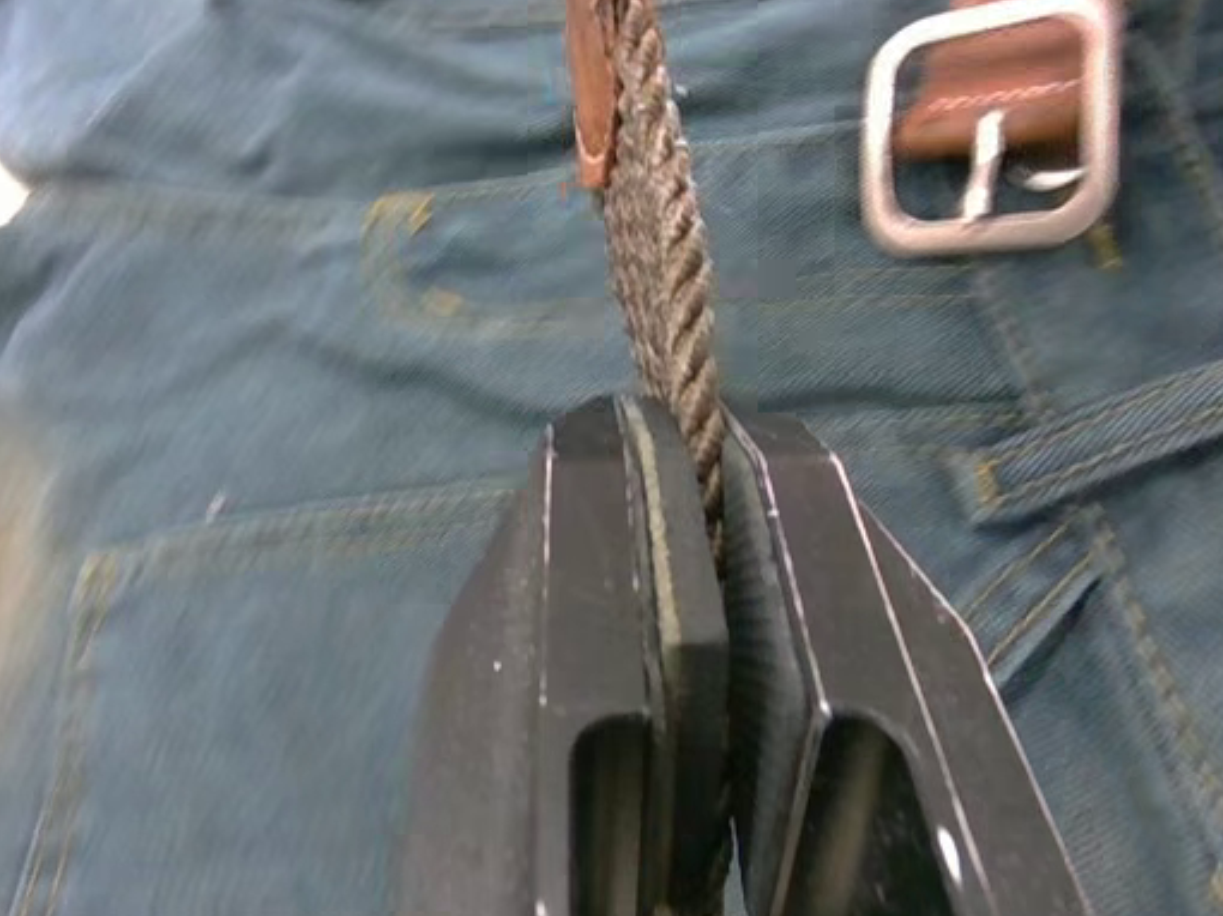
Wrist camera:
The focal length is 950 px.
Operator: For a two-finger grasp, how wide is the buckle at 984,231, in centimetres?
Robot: Roughly 5 cm
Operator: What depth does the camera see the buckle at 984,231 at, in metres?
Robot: Roughly 0.17 m
